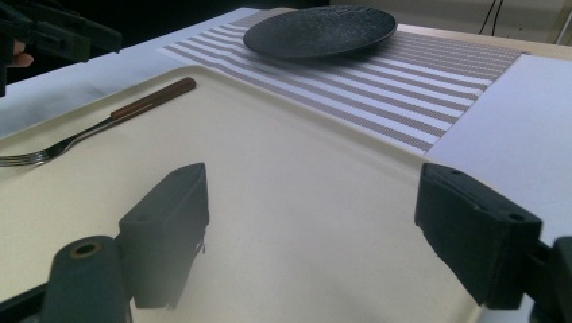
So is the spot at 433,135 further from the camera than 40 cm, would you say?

no

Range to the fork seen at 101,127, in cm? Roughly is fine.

approx. 29 cm

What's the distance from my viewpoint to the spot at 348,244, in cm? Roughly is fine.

approx. 16 cm

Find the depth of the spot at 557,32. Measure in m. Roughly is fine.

approx. 1.10 m

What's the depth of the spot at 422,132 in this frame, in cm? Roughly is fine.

approx. 24 cm

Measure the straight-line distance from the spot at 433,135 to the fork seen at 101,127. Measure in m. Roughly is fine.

approx. 0.31 m

